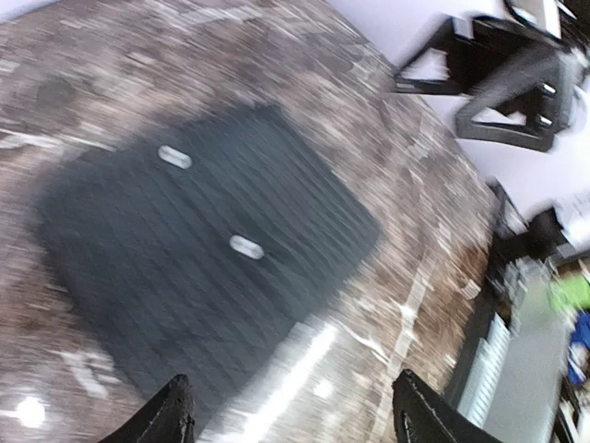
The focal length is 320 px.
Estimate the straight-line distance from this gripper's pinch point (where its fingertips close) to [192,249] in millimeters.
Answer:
140

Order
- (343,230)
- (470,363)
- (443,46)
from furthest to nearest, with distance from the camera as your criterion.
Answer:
(470,363)
(343,230)
(443,46)

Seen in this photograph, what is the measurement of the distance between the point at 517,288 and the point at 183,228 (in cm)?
62.5

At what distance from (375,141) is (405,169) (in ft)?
0.199

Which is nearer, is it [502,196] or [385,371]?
[385,371]

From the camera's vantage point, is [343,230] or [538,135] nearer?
[538,135]

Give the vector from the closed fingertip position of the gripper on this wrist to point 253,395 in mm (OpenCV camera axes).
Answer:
(-30, 86, 138)

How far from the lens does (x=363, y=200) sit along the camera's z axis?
1.210 ft

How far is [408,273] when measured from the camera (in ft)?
1.198

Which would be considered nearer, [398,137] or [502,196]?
[398,137]

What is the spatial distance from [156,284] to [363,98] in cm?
40.2

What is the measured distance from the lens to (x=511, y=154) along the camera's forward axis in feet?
1.905

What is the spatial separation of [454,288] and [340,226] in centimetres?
24.4

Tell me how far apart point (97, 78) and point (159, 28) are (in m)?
0.113

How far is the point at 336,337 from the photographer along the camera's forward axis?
28.7cm

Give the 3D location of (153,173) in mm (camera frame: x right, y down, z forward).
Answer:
(-97, -36, 215)

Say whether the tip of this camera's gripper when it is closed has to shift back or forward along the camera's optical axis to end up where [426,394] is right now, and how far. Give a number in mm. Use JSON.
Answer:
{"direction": "back", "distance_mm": 21}

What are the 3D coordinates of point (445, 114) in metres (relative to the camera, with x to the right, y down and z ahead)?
(0.339, -0.230, 0.591)

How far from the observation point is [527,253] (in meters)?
0.438

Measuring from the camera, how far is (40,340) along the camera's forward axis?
0.167 m

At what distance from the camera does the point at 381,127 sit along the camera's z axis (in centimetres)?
44.3

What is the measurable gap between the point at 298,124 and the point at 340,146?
0.202 ft

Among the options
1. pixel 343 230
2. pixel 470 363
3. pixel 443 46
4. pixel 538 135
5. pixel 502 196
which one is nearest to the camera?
pixel 538 135

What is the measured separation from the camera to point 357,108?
1.413 feet

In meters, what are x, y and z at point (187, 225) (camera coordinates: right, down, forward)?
(-0.069, 0.002, 0.214)

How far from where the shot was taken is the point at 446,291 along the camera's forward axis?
39.4cm

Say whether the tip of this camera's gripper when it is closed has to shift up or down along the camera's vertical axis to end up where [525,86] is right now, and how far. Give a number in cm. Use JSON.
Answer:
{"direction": "up", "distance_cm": 12.6}
